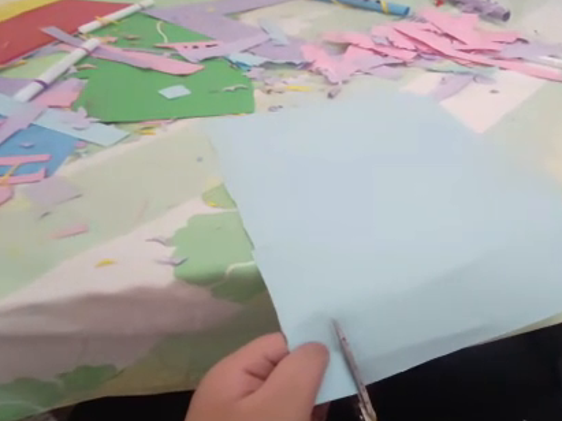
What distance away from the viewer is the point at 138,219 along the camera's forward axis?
0.279m

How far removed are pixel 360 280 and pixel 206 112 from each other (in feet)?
0.764

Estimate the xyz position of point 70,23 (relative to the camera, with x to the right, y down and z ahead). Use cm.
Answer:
(-21.3, -26.4, 52.3)

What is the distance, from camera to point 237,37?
48.1 cm

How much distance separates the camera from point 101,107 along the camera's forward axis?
381mm

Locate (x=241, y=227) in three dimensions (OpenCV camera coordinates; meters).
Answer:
(-0.020, 0.013, 0.261)

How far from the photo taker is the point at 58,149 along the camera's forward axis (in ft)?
1.134

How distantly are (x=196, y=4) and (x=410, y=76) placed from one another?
1.118ft

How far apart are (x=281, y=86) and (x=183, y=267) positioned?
24.5 centimetres

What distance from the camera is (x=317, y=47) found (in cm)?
44.5

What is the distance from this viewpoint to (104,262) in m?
0.256

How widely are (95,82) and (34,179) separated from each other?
14.8cm

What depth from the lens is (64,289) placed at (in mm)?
249

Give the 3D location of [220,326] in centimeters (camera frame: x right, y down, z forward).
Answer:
(-3.4, 9.4, 27.7)

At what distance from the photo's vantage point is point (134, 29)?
1.652 ft

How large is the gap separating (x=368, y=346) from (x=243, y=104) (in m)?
0.273

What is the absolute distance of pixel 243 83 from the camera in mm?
398
